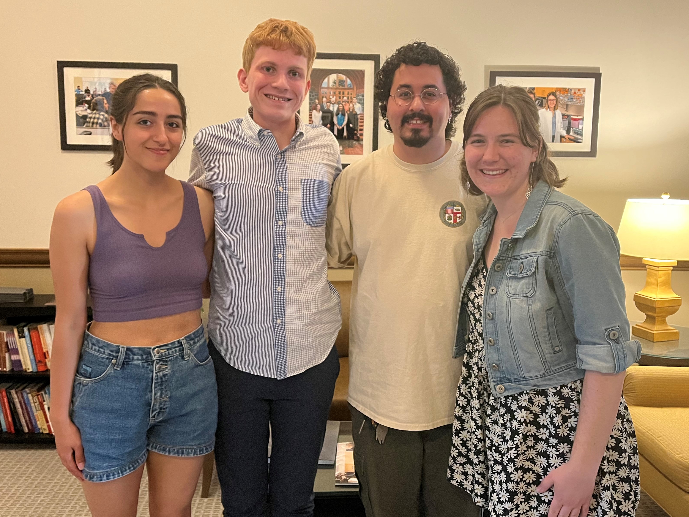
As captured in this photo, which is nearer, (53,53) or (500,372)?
(500,372)

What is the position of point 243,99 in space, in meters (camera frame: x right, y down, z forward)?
(-0.59, -0.92, 3.31)

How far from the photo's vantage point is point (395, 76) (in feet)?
5.27

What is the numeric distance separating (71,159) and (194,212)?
217 centimetres

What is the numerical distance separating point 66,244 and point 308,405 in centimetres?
75

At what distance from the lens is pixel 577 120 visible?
11.2ft

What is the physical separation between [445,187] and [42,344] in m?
2.54

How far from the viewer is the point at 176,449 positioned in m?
1.51

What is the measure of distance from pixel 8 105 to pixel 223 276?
246 centimetres

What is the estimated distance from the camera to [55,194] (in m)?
3.34

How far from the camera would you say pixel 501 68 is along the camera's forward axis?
3.33 m

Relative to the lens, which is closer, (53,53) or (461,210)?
(461,210)

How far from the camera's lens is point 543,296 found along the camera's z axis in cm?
129

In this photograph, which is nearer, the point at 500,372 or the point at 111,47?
the point at 500,372

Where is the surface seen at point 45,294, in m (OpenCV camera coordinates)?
(-1.77, 0.21, 3.43)

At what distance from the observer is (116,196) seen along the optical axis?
4.77ft

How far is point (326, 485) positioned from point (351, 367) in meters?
0.58

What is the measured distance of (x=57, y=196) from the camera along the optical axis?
3346 mm

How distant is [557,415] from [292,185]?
89 cm

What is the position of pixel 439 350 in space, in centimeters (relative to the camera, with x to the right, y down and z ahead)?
(26, 25, 157)

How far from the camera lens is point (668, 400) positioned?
2.54 meters
